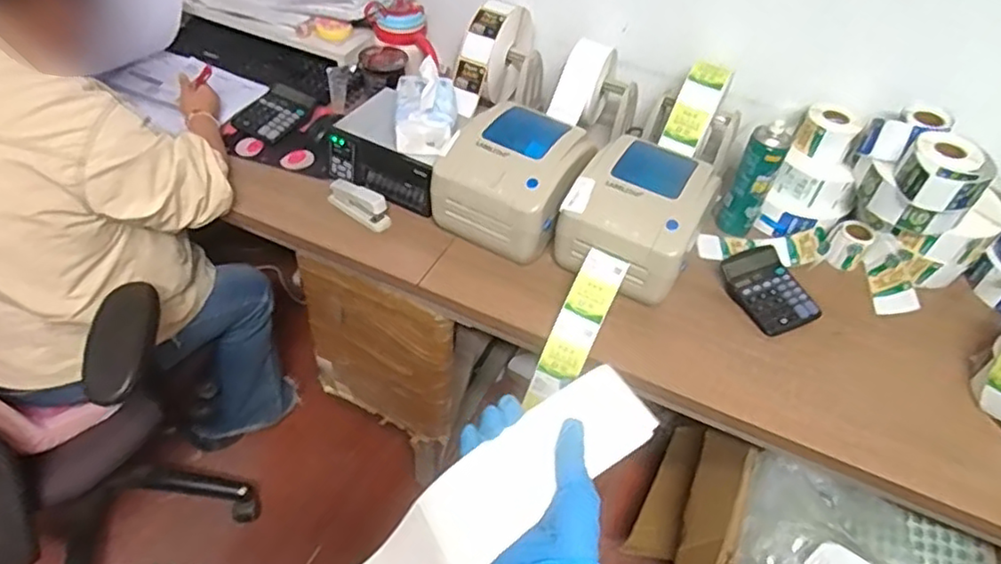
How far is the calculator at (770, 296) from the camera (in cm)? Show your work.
Edges: (737, 253), (794, 329)
True size ≈ 15.7 cm
Size in pixels = √((794 − 737)² + (329 − 253)²) = 95 px
Focal length ≈ 650 px
Depth = focal length × true size ÷ size in pixels = 650 × 15.7 ÷ 95 = 107.4 cm
